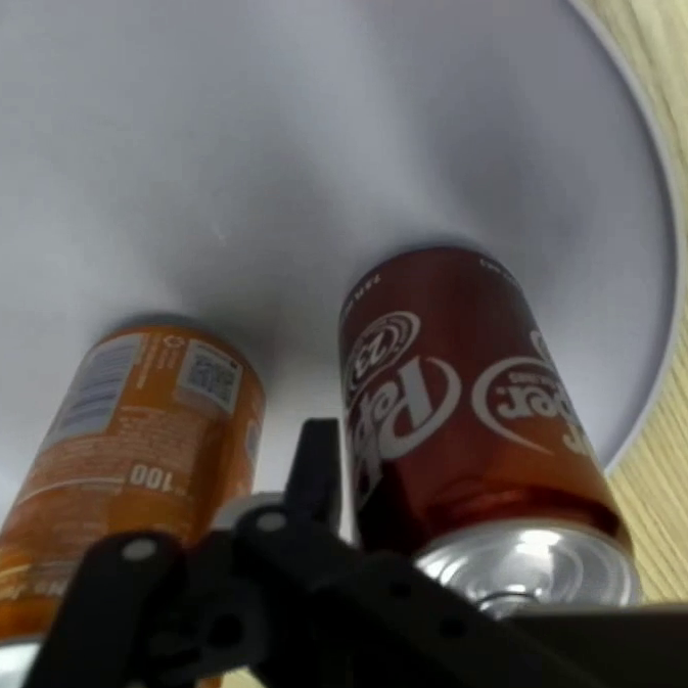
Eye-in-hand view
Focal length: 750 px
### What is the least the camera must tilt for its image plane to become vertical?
54 degrees

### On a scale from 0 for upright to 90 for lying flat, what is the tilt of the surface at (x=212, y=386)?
2 degrees

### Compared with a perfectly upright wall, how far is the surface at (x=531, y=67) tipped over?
76 degrees

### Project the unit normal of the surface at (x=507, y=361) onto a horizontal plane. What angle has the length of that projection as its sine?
89 degrees

